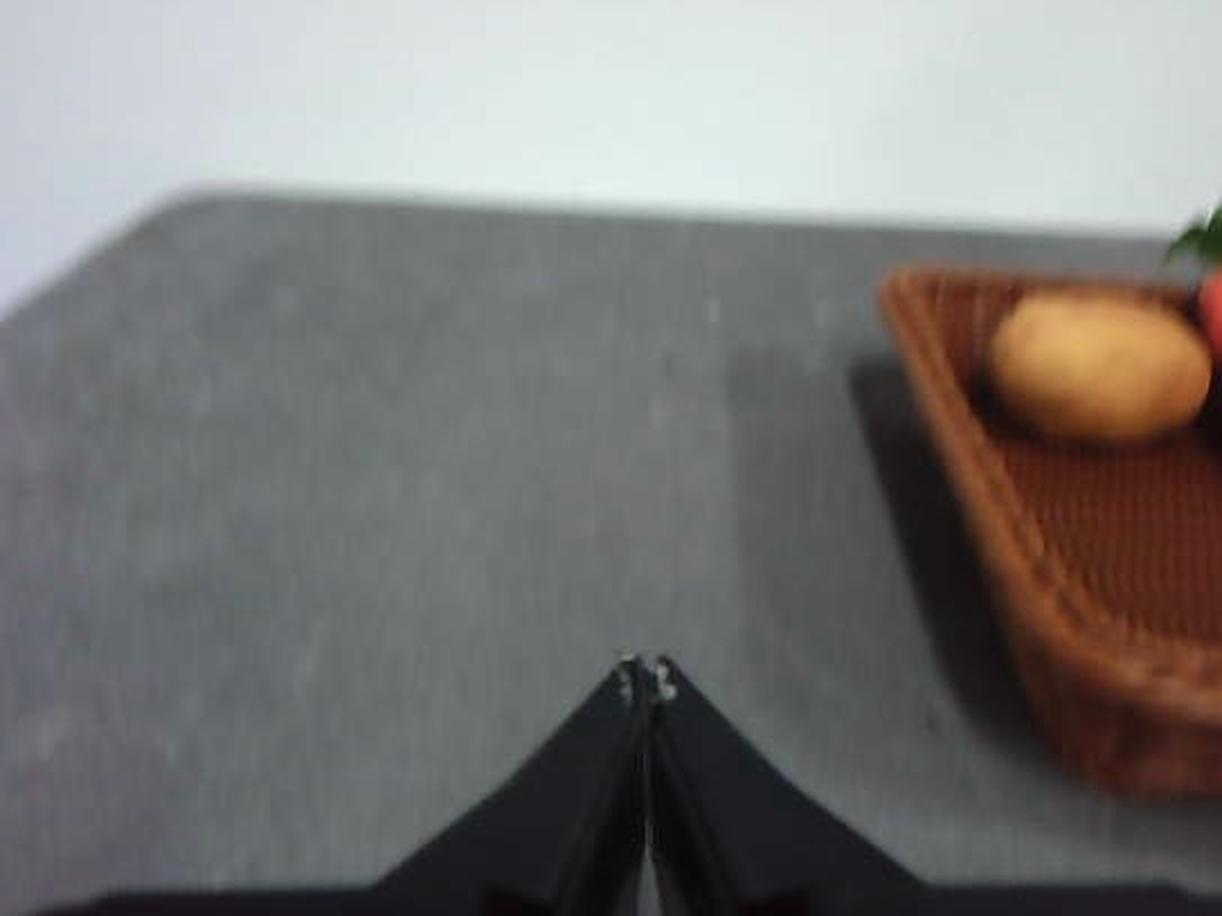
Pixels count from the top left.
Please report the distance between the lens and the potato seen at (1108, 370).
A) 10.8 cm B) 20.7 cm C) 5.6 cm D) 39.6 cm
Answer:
D
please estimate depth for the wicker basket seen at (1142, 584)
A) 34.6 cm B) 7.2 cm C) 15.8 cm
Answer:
A
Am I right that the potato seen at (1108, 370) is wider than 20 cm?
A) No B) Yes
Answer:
A
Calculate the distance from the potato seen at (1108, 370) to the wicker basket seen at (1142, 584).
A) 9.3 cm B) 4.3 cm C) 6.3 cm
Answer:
A
